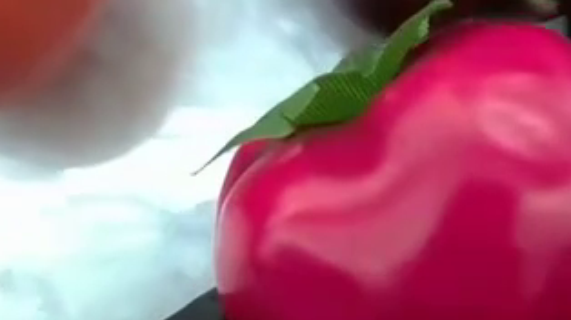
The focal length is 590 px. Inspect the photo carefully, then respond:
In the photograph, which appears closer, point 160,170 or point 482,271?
point 482,271

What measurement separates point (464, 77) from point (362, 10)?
0.144ft

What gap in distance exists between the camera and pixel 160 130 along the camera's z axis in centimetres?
13.4

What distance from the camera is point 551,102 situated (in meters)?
0.067

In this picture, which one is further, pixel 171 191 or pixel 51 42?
pixel 171 191

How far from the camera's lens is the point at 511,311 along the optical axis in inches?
2.56

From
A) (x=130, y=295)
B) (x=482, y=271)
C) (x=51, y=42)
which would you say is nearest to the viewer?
(x=482, y=271)

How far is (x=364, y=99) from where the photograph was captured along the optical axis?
0.257 feet

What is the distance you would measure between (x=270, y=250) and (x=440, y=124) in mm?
27

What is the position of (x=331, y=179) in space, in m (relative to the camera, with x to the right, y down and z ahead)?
(0.006, 0.002, 0.074)

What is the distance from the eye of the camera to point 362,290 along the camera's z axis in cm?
7.0

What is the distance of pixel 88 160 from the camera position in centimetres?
13.4

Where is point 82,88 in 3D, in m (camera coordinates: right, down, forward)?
(-0.042, -0.015, 0.136)

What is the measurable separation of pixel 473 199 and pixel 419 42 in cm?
2.5

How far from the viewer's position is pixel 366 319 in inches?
2.74

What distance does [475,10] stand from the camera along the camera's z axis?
9.6cm

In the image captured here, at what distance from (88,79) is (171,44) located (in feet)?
0.063

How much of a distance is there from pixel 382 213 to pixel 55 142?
0.290 ft

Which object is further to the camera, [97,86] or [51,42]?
[97,86]

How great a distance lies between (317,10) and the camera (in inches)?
5.35

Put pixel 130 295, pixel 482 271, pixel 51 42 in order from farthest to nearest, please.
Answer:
pixel 130 295 > pixel 51 42 > pixel 482 271

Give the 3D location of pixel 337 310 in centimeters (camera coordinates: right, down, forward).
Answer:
(0.6, 1.8, 7.1)
